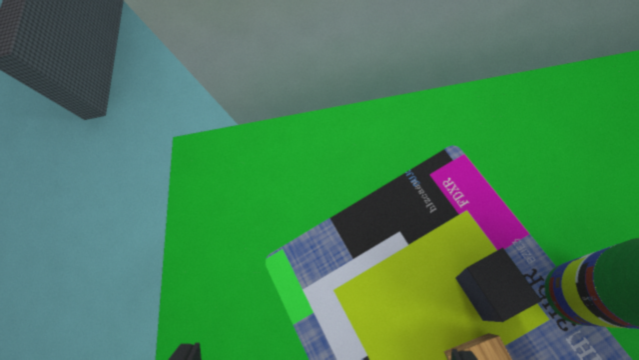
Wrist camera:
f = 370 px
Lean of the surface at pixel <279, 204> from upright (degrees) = 90
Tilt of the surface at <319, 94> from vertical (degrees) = 0
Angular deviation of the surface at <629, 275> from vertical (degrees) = 25
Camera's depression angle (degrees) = 66
